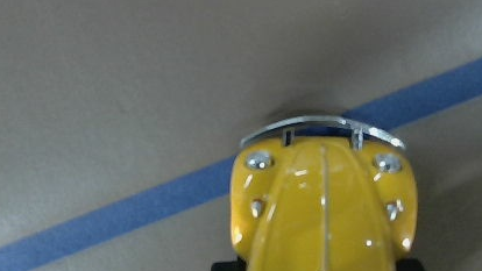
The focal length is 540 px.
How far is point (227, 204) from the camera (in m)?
0.168
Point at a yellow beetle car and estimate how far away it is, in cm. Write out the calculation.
Location: (324, 187)
Opposite edges: (234, 247), (410, 247)
Span in pixels = 410 − 234 = 176 px
Physical span ≈ 4.7 cm
Depth = focal length × physical span / span in pixels = 540 × 4.7 / 176 = 14.4 cm
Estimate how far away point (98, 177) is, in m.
0.169
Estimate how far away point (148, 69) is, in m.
0.159
